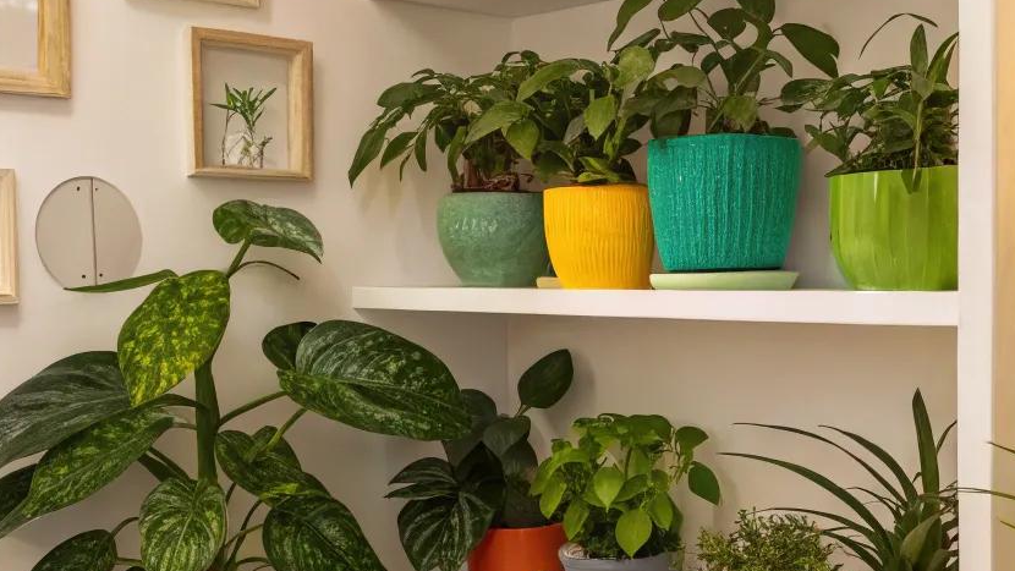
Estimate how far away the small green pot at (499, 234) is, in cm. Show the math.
Edge pixels: (438, 239), (544, 239)
Real size ≈ 15.0 cm
Apparent size = 544 - 438 = 106 px
Focal length ≈ 1360 px
Depth = focal length * real size / apparent size = 1360 * 15.0 / 106 = 192.5 cm
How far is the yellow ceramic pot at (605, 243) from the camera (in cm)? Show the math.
Edge pixels: (544, 236), (653, 236)
Real size ≈ 13.6 cm
Apparent size = 653 - 544 = 109 px
Depth = focal length * real size / apparent size = 1360 * 13.6 / 109 = 169.7 cm
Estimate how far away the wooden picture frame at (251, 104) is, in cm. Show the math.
Edge pixels: (253, 32), (253, 181)
Real size ≈ 22.1 cm
Apparent size = 181 - 32 = 149 px
Depth = focal length * real size / apparent size = 1360 * 22.1 / 149 = 201.7 cm
